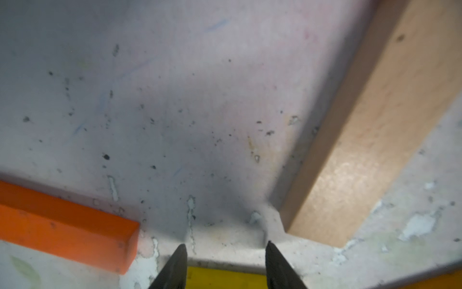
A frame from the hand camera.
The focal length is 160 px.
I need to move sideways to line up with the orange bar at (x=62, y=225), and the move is 87 millimeters to the left.
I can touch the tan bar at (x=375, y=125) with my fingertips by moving 50 millimeters to the right, 72 millimeters up and 9 millimeters back.
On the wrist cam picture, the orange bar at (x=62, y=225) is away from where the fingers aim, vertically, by 18 millimeters up.
